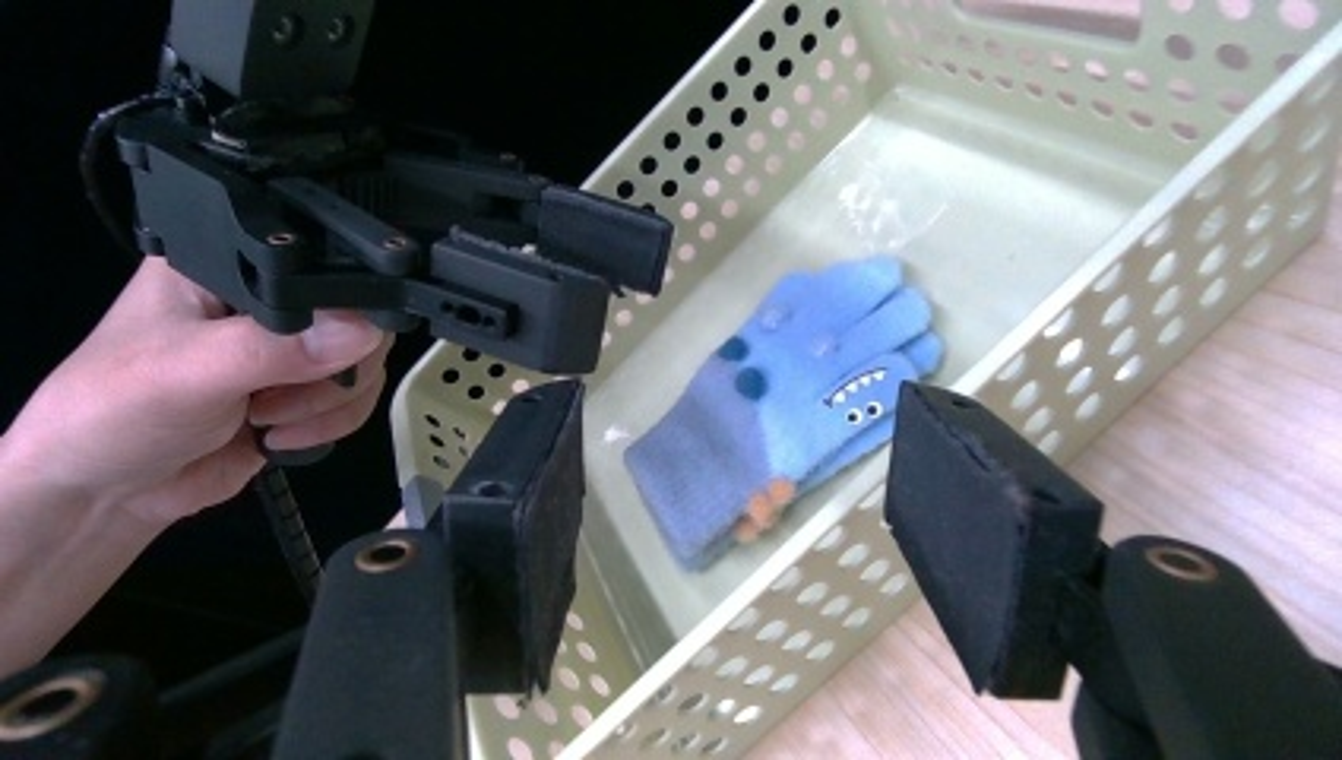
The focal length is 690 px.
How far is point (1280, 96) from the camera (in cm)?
14.3
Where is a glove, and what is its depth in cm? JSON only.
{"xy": [792, 394], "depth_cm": 25.7}
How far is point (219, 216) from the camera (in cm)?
15.6
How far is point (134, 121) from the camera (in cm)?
17.6
